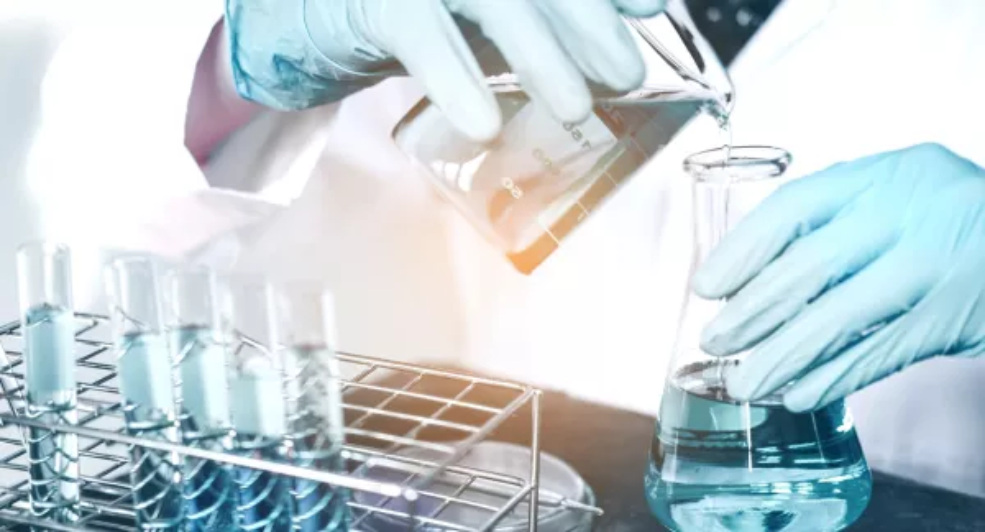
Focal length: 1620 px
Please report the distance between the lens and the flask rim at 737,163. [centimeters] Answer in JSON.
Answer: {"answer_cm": 58.7}
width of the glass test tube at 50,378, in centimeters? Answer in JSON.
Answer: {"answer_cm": 1.7}
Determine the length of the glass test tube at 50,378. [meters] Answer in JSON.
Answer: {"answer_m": 0.100}
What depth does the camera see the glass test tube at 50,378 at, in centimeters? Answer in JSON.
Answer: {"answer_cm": 58.3}
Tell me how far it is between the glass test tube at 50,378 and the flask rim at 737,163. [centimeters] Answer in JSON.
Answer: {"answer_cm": 26.0}
